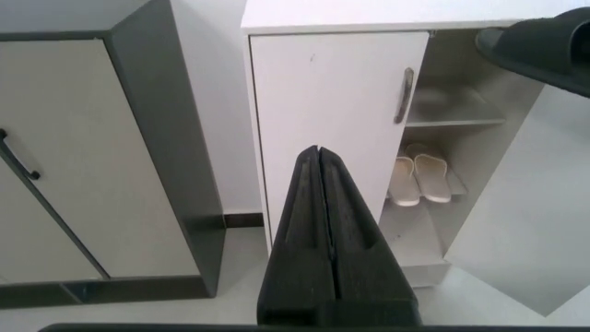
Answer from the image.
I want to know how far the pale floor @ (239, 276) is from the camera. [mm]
The depth is 968 mm.

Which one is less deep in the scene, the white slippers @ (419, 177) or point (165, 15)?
The closer one is point (165, 15).

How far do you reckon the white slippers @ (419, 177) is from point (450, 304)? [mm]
Roughly 432 mm in a straight line.

